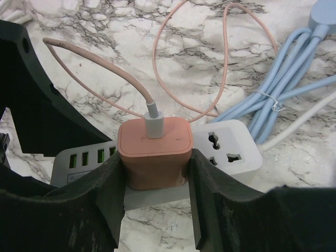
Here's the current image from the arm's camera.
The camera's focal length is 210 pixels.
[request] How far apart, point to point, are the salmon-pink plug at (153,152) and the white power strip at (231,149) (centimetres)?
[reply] Roughly 7.6 cm
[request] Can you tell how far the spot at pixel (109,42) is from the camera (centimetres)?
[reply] Roughly 30.6 cm
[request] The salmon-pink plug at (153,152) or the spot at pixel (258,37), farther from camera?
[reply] The spot at pixel (258,37)
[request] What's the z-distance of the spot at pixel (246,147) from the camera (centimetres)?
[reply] Roughly 16.0 cm
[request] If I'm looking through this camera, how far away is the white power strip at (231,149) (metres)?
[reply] Roughly 0.160 m
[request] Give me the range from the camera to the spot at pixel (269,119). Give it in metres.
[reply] Roughly 0.218 m
